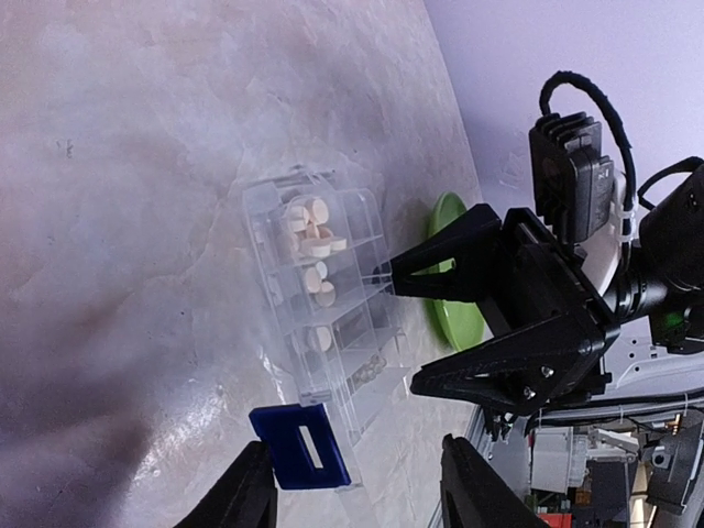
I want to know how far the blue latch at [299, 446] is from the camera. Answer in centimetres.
8.5
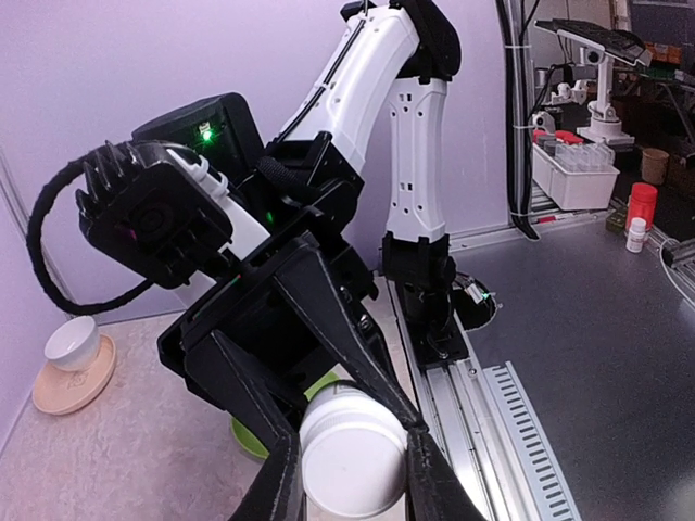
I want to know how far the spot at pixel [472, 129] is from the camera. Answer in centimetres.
63.2
